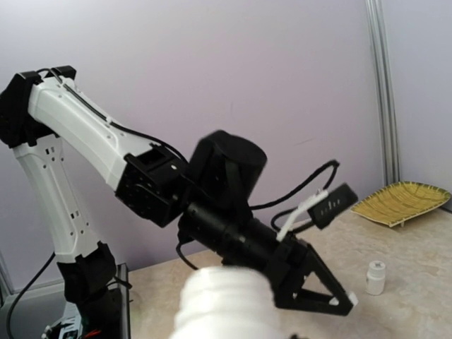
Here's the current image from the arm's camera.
* **the small white bottle at (x=376, y=278) grasp width:** 29 mm
* **the small white bottle at (x=376, y=278) z distance from camera:** 524 mm
